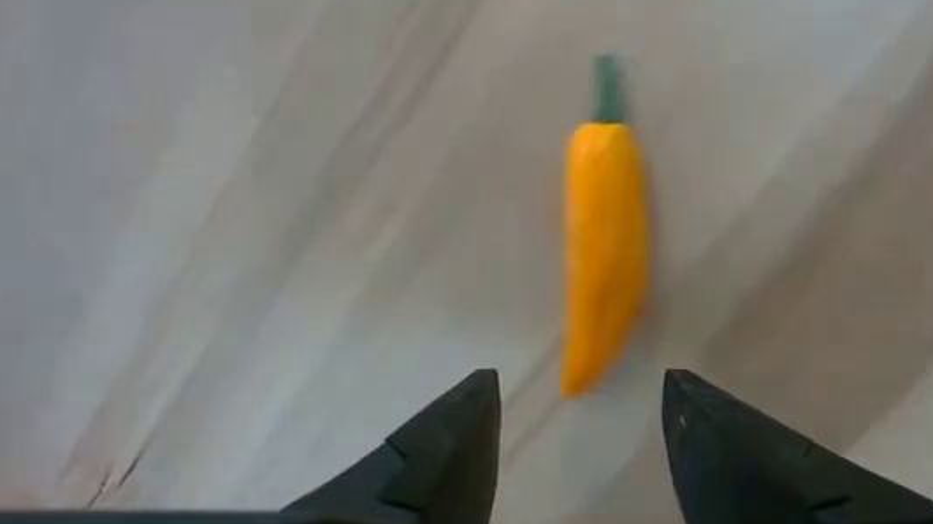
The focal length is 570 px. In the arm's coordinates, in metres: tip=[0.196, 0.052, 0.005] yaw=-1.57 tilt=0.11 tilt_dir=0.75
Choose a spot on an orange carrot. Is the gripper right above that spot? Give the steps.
Orange carrot: at (605, 243)
Spot straight below the gripper: (588, 381)
Gap right in the picture ~ 0.003 m
Gap up in the picture ~ 0.029 m
Picture right, in the arm's axes = (cos(yaw), sin(yaw)) = (cos(-1.57), sin(-1.57)) = (0.001, -1.000)
Picture up, in the arm's axes = (-sin(yaw), cos(yaw)) = (1.000, 0.001)
Move = gap right * picture right + gap up * picture up = 0.003 * (0.001, -1.000) + 0.029 * (1.000, 0.001) = (0.029, -0.003) m
Target = tip + move = (0.196, 0.052) + (0.029, -0.003) = (0.225, 0.049) m
Distance to move = sqrt(0.029**2 + (-0.003)**2) = 0.029 m
Lined up (within 0.02 m)? 0.029 >= 0.02, so no
